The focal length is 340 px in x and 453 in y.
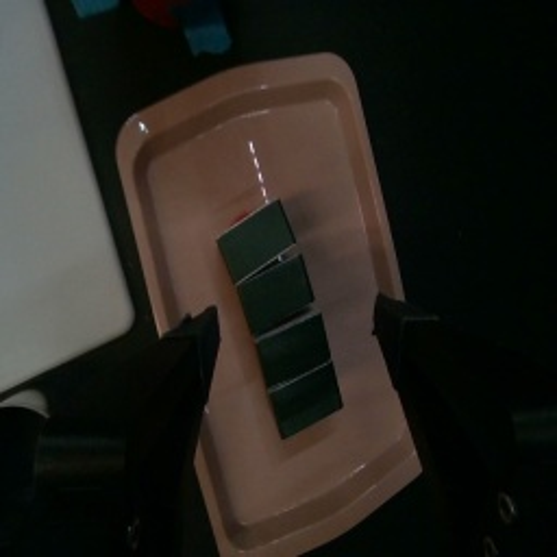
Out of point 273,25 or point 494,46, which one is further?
point 494,46

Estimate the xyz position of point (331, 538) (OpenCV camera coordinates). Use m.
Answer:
(0.033, 0.126, 0.219)

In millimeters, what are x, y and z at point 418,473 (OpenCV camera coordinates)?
(96, 101, 234)

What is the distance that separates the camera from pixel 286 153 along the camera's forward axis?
8.58 inches

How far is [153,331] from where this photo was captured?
8.01 inches

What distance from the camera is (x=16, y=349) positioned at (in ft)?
0.611

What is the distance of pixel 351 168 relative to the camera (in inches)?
8.91

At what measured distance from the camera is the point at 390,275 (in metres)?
0.225

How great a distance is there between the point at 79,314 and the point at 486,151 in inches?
11.29

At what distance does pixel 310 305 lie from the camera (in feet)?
0.630

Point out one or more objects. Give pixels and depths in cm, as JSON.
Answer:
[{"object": "pink tray", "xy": [192, 175], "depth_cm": 20.6}, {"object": "sushi roll", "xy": [283, 323], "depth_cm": 18.9}]

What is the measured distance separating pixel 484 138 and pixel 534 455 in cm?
22.9

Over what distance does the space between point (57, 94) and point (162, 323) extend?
11.2cm

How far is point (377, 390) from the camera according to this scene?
0.233m

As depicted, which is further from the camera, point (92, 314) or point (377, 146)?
point (377, 146)

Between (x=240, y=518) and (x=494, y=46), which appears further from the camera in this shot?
(x=494, y=46)

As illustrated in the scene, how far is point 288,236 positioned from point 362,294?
7.3 centimetres

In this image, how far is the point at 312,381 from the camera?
0.616ft
